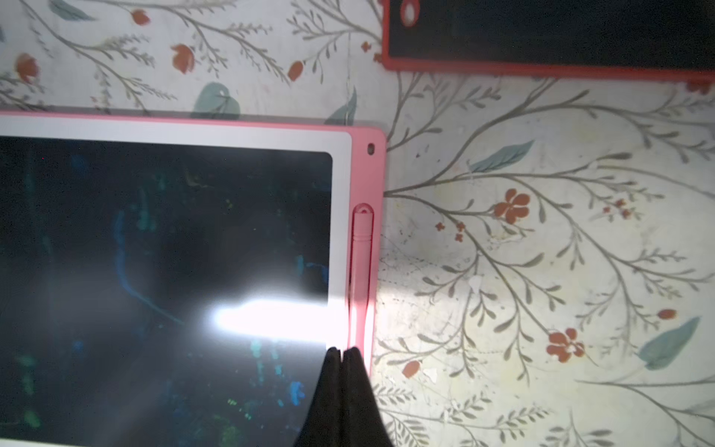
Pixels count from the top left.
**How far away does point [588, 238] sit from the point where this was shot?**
12.0 centimeters

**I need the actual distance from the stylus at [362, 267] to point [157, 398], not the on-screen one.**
13.6 centimeters

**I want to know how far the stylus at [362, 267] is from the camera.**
12.5 centimeters

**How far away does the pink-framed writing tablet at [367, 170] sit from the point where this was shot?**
11.6 centimeters

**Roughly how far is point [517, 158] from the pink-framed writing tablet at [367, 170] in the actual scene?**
7.0 centimeters

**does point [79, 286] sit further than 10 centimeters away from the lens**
Yes

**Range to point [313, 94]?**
11.5 centimeters

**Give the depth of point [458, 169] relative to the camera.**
11.7 centimeters

